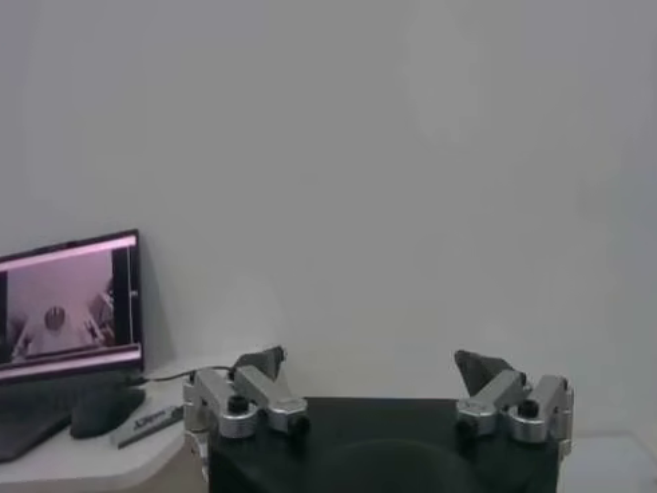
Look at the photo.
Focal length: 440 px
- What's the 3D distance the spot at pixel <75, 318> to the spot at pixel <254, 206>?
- 39.7 cm.
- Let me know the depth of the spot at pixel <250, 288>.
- 78.9 cm.
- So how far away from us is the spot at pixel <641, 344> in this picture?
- 62.6 cm.
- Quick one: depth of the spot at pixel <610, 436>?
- 63.5 cm.
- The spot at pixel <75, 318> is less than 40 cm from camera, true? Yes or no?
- No.
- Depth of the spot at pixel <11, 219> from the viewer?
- 92.4 cm.
